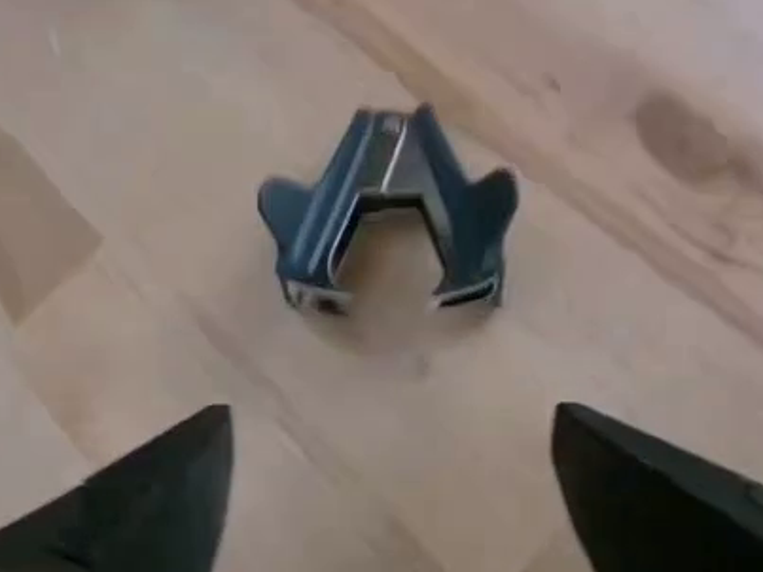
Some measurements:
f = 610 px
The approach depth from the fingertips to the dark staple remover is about five centimetres.
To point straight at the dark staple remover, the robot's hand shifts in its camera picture up.
